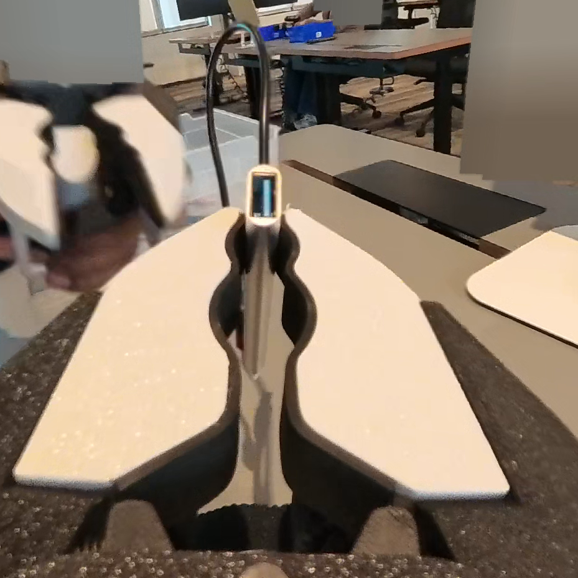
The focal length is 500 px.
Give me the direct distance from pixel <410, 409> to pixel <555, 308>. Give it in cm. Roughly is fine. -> Around 34 cm, point to point.
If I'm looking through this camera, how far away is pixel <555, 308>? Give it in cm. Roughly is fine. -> I'd say 37 cm.
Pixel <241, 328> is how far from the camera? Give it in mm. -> Somewhere near 160 mm.
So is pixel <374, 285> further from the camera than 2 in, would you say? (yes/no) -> Yes
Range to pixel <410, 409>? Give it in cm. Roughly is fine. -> About 8 cm.
